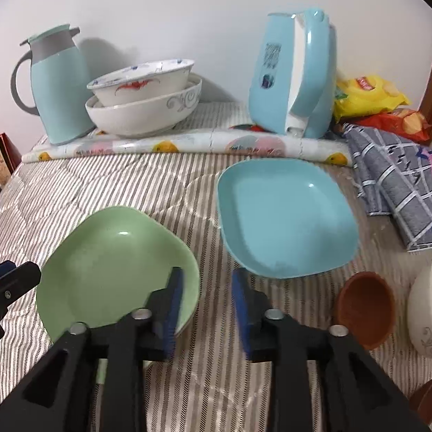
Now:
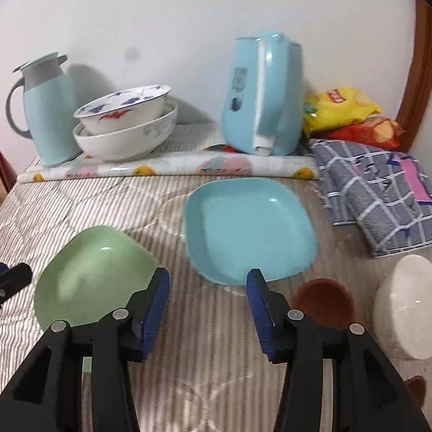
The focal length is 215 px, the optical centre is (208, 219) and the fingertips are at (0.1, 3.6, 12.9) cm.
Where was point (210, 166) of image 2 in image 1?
[240, 144]
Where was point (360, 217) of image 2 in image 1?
[397, 208]
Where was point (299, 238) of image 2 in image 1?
[338, 228]
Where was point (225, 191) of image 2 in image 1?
[258, 171]
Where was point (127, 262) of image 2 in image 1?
[148, 248]
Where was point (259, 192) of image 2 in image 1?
[295, 175]
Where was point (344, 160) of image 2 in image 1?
[380, 148]
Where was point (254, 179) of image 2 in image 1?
[290, 160]
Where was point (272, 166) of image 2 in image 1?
[306, 148]
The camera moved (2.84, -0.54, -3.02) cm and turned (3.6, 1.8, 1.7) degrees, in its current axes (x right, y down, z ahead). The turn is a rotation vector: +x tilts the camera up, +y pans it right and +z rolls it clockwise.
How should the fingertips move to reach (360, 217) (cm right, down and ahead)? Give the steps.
Same point in image 1: (397, 208)
Lens distortion: too large to triangulate
Estimated depth ≈ 21.4 cm
Right of the camera ≈ 18.6 cm
Down from the camera ≈ -0.3 cm
Offset = (right, down, depth) - fingertips = (18.6, -0.3, 21.4) - (0.1, 3.6, 12.9) = (18.5, -3.9, 8.5) cm
Between the fingers? no
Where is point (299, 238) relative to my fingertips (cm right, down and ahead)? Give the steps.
Same point in image 1: (338, 228)
Lens distortion: too large to triangulate
Estimated depth ≈ 23.0 cm
Right of the camera ≈ 10.5 cm
Down from the camera ≈ 2.2 cm
Offset = (right, down, depth) - fingertips = (10.5, 2.2, 23.0) - (0.1, 3.6, 12.9) = (10.4, -1.4, 10.1) cm
Between the fingers? no
